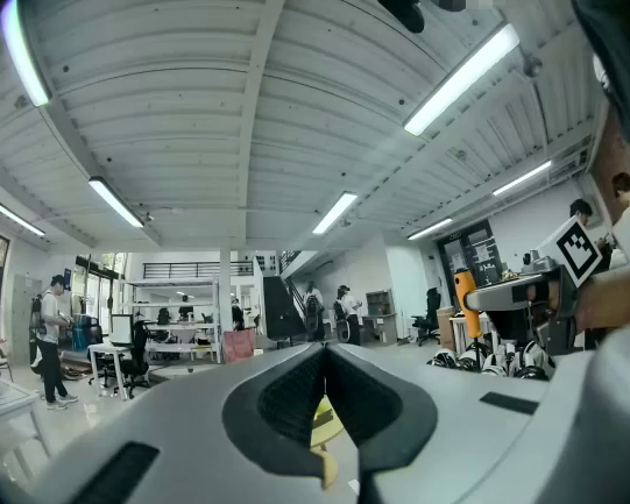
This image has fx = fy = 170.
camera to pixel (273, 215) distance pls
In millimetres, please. Close to 3272 millimetres.
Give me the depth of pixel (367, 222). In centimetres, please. Close to 393.5 centimetres.
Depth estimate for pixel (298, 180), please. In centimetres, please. 242.4 centimetres or so.
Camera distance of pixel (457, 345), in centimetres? Depth: 172.4 centimetres.
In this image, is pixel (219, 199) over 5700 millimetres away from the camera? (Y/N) N
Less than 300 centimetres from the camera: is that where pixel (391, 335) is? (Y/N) N
